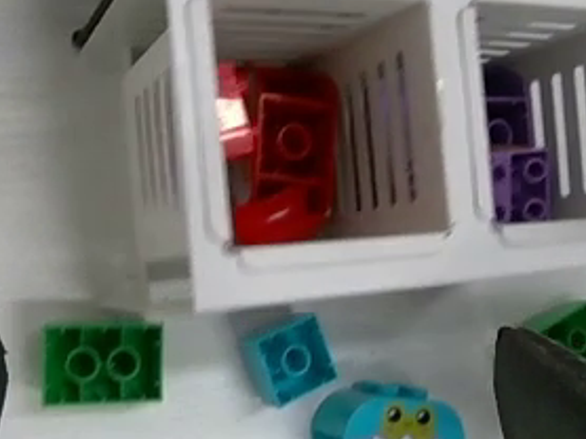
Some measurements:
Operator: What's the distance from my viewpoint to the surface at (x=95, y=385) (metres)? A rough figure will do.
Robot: 0.32 metres or so.
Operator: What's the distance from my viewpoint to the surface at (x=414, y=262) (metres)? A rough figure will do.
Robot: 0.25 metres or so.
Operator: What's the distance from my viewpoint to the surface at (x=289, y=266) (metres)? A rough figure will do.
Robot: 0.24 metres or so.
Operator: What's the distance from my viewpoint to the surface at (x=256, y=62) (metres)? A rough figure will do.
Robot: 0.32 metres or so.
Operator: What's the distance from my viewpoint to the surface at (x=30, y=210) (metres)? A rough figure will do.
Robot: 0.33 metres or so.
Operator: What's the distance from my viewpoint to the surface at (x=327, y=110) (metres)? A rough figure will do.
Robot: 0.32 metres or so.
